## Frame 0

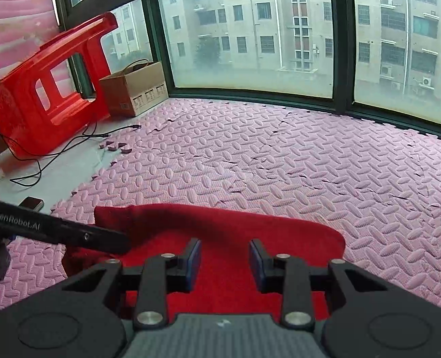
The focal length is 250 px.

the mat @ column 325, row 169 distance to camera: 0.386 metres
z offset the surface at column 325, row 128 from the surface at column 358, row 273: 0.430 metres
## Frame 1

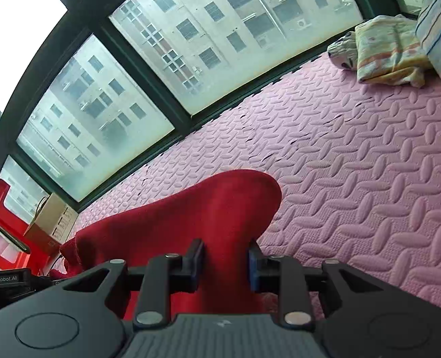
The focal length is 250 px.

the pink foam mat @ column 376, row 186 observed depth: 0.211 metres
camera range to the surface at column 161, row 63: 0.607 metres
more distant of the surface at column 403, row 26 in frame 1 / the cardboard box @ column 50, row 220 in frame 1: the cardboard box @ column 50, row 220 in frame 1
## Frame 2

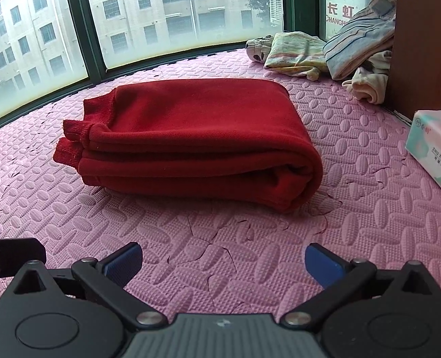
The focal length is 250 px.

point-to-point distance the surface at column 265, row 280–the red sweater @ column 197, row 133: 0.122 metres
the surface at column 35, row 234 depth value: 0.222 metres
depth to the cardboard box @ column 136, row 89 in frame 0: 0.733 metres
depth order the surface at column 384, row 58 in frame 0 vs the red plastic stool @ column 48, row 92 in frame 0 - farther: the red plastic stool @ column 48, row 92 in frame 0
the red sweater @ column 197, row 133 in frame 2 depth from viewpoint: 0.196 metres
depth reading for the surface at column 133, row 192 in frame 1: 0.613 metres
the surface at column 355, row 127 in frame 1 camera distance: 0.287 metres
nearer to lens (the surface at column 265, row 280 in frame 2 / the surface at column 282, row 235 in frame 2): the surface at column 265, row 280 in frame 2
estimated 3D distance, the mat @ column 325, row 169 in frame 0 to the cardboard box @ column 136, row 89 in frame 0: 0.622 metres
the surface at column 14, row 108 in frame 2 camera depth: 0.615 metres
